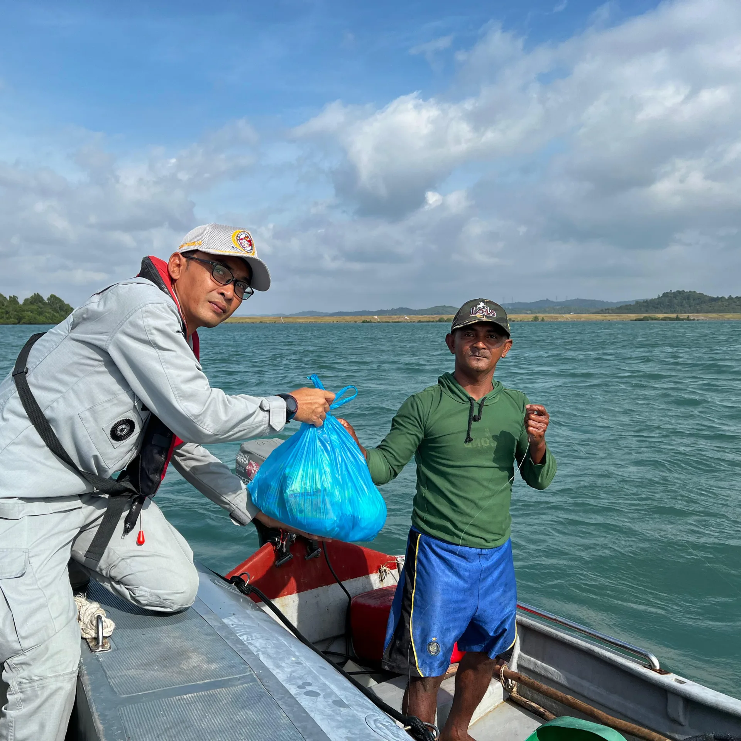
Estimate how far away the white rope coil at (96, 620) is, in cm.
241.8
